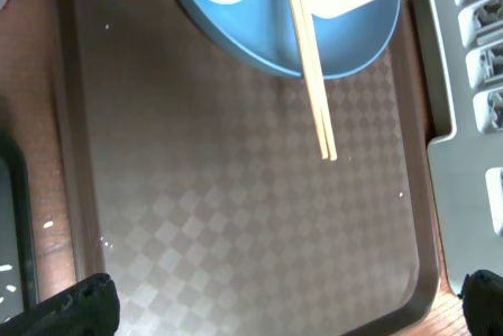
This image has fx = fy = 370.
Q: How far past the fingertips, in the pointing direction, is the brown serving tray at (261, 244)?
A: ~5.7 in.
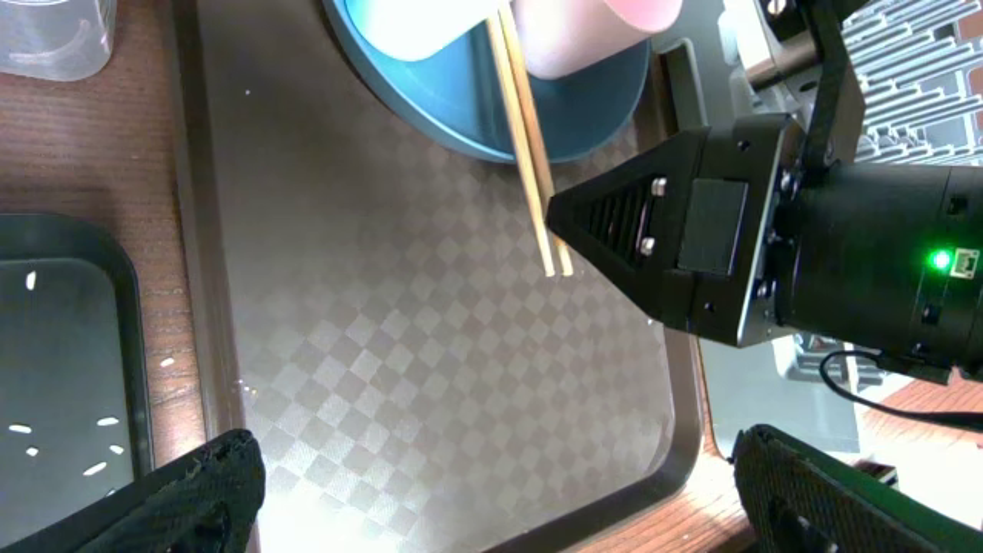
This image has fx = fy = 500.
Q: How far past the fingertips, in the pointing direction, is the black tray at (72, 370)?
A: ~3.2 in.
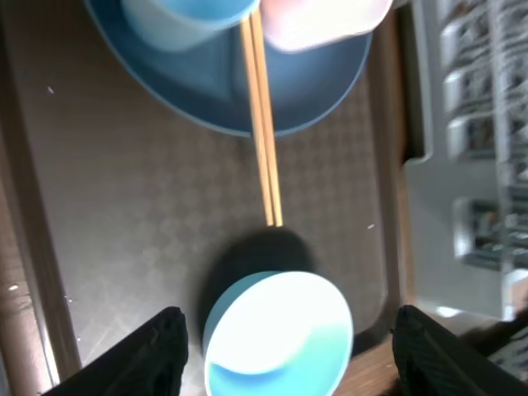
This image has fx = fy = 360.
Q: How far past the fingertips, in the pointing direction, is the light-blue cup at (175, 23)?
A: ~5.3 in.
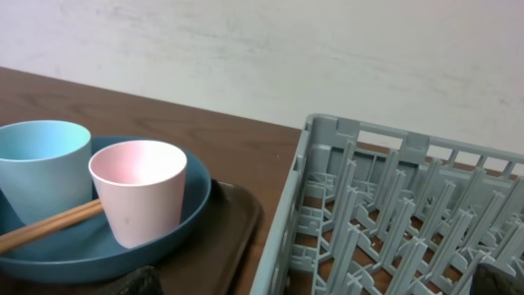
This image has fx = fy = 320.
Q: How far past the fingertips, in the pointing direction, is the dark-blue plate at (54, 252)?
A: ~6.0 in.
